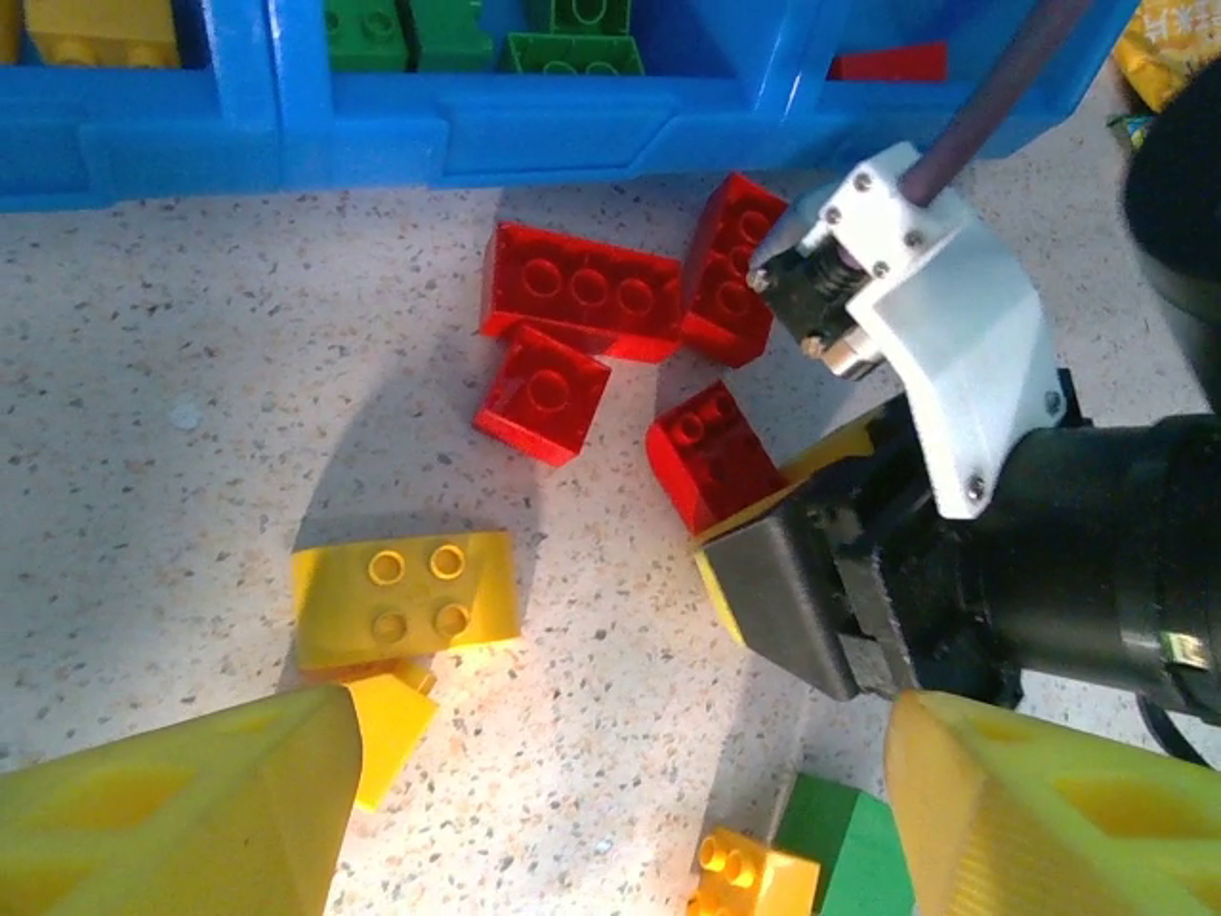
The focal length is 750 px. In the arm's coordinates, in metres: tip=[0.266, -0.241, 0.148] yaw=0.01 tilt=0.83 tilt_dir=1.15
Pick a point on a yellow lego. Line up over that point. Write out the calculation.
Yellow lego: at (409, 596)
Spot straight below the gripper: (443, 691)
Error right in the picture ≈ -0.011 m
Error up in the picture ≈ 0.025 m
Picture right, in the arm's axes = (cos(yaw), sin(yaw)) = (cos(0.01), sin(0.01)) = (1.000, 0.010)
Picture up, in the arm's axes = (-sin(yaw), cos(yaw)) = (-0.010, 1.000)
Move = error right × picture right + error up × picture up = -0.011 × (1.000, 0.010) + 0.025 × (-0.010, 1.000) = (-0.011, 0.025) m
Goal = tip + move = (0.266, -0.241) + (-0.011, 0.025) = (0.255, -0.216) m
Distance to move = √((-0.011)² + 0.025²) = 0.027 m
Lined up to begin with (within 0.02 m)? 0.027 ≥ 0.02, so no
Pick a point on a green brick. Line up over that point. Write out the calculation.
Green brick: at (558, 56)
Spot straight below the gripper: (443, 691)
Error right in the picture ≈ 0.024 m
Error up in the picture ≈ 0.207 m
Picture right, in the arm's axes = (cos(yaw), sin(yaw)) = (cos(0.01), sin(0.01)) = (1.000, 0.010)
Picture up, in the arm's axes = (-sin(yaw), cos(yaw)) = (-0.010, 1.000)
Move = error right × picture right + error up × picture up = 0.024 × (1.000, 0.010) + 0.207 × (-0.010, 1.000) = (0.022, 0.207) m
Goal = tip + move = (0.266, -0.241) + (0.022, 0.207) = (0.288, -0.034) m
Distance to move = √(0.022² + 0.207²) = 0.208 m
Lined up to begin with (within 0.02 m)? 0.208 ≥ 0.02, so no
